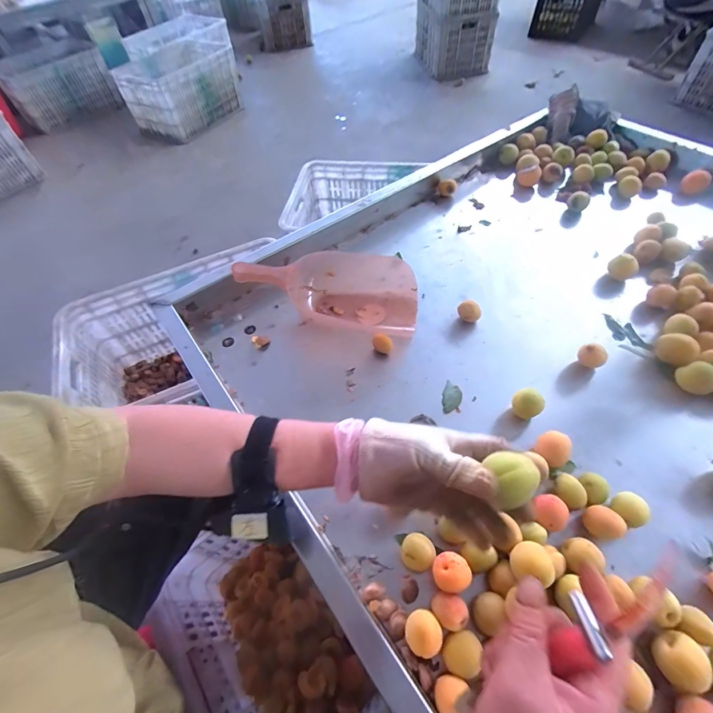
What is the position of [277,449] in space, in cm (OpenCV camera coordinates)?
(-6.8, 8.0, 31.7)

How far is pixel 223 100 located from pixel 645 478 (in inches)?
95.19

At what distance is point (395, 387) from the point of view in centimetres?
53.3

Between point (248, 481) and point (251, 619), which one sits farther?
point (251, 619)

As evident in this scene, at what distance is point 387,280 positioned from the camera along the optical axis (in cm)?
64.8

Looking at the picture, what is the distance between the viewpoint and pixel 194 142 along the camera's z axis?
1869 millimetres

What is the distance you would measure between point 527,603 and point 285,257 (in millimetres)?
590

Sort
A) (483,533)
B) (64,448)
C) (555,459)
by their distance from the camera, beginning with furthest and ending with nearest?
(555,459)
(483,533)
(64,448)

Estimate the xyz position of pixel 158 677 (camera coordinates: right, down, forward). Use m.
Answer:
(-0.200, 0.323, 0.371)

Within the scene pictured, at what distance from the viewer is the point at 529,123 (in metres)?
0.86

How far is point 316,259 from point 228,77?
200.4cm

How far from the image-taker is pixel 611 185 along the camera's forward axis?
78.0cm

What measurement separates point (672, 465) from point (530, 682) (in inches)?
15.49

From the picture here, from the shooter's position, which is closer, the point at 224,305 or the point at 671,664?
the point at 671,664

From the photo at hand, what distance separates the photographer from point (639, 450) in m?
0.48

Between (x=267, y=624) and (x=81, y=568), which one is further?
(x=267, y=624)

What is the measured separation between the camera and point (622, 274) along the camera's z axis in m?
0.62

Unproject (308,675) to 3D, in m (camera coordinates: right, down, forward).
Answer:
(-0.073, 0.489, 0.563)

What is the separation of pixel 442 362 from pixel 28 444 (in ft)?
1.55

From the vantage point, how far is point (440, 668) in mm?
349

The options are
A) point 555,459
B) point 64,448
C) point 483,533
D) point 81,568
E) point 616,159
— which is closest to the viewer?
point 64,448

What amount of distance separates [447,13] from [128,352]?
2.35 meters

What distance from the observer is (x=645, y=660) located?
1.150ft
